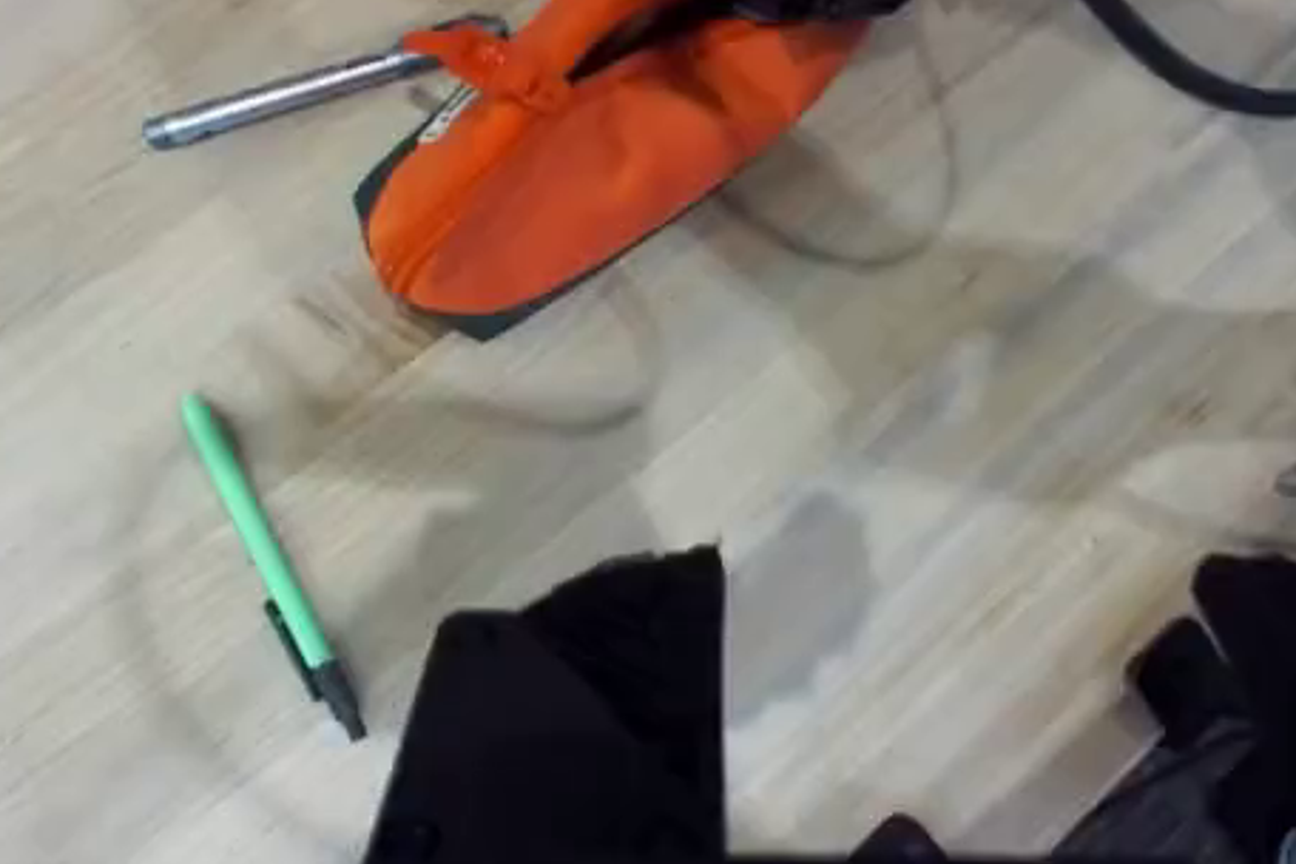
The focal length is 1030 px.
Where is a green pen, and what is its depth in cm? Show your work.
Location: (288, 609)
Edges: (185, 399), (353, 738)
Span in the image = sqrt((353 - 185)^2 + (738 - 399)^2) = 378 px
Real span ≈ 14.4 cm
Depth = focal length * real span / span in the image = 1030 * 14.4 / 378 = 39.2 cm
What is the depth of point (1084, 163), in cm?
50.3
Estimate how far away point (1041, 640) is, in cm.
49.7
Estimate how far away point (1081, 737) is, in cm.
50.3
